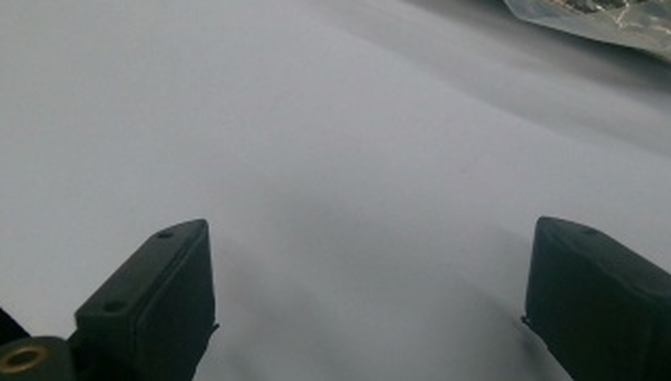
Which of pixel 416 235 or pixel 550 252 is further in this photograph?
pixel 416 235

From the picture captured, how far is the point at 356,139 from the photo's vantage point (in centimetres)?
14.2

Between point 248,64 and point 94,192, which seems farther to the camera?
point 248,64

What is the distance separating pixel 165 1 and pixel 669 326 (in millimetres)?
190

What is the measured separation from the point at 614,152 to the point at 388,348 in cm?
8.9

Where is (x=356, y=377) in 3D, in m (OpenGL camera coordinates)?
(0.005, -0.043, -0.104)

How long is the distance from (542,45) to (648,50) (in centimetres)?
3.4

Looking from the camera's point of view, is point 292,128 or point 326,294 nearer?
point 326,294

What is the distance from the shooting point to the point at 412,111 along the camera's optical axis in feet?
0.48

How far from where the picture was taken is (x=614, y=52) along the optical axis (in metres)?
0.16

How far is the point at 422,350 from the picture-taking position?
107 millimetres

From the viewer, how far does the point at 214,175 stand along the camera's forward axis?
137mm

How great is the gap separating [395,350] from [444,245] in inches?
1.21

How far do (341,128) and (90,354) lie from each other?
9.9cm

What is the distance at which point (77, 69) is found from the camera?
16.5 cm

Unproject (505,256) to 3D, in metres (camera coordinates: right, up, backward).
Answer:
(0.044, -0.017, -0.119)

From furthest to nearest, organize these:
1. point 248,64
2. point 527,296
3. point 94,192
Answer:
1. point 248,64
2. point 94,192
3. point 527,296

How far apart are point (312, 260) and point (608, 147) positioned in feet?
0.30

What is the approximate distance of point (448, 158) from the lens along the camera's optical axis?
5.38 inches

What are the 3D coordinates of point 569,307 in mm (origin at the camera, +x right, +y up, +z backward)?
(40, -20, -79)

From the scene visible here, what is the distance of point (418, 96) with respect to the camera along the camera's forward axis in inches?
5.93

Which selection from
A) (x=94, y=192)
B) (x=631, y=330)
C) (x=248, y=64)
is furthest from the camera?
(x=248, y=64)

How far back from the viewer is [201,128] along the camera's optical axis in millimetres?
147
